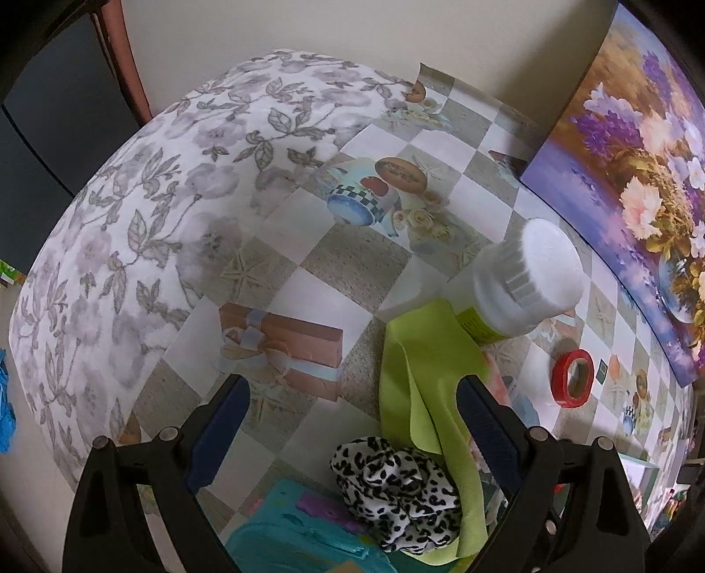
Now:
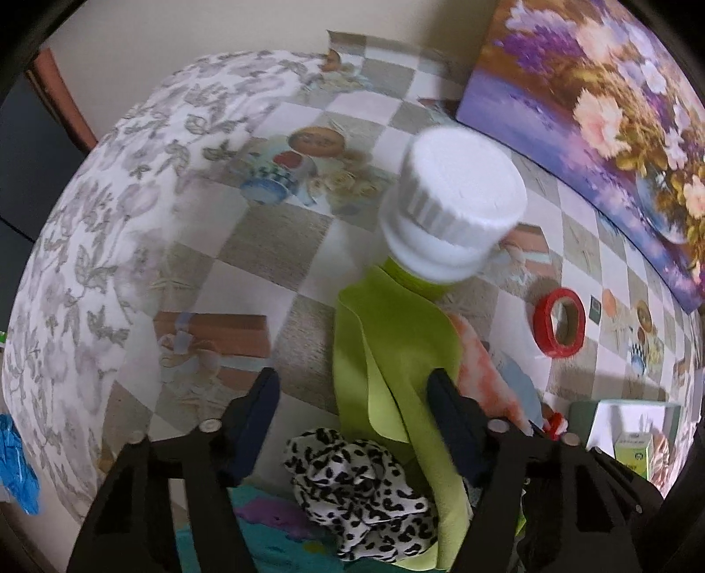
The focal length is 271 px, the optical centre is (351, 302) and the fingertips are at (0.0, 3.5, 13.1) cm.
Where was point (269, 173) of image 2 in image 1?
[357, 195]
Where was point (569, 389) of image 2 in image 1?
[569, 435]
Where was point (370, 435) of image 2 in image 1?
[412, 446]
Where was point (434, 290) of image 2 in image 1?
[495, 339]
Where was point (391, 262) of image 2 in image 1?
[473, 312]
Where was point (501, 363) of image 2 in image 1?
[519, 402]
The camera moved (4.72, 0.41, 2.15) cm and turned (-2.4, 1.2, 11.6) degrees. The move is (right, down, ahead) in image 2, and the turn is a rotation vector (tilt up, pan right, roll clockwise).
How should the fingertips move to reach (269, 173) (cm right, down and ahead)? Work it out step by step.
Same point in image 1: (357, 195)
Lens distortion: too large to triangulate
Depth ≈ 19.7 cm
Right of the camera ≈ -6.7 cm
Down from the camera ≈ -10.6 cm
Offset = (right, down, depth) - fingertips = (-6.7, -10.6, 19.7) - (0.0, 3.5, 13.1) = (-6.7, -14.1, 6.6) cm
Between the fingers? no
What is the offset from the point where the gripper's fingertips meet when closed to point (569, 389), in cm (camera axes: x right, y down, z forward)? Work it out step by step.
Same point in image 1: (569, 435)
Lens distortion: too large to triangulate
Depth ≈ 16.1 cm
Right of the camera ≈ 18.1 cm
Down from the camera ≈ 7.2 cm
Offset = (right, down, depth) - fingertips = (18.1, 7.2, 16.1) - (0.0, 3.5, 13.1) = (18.1, 3.7, 3.0) cm
Between the fingers? no
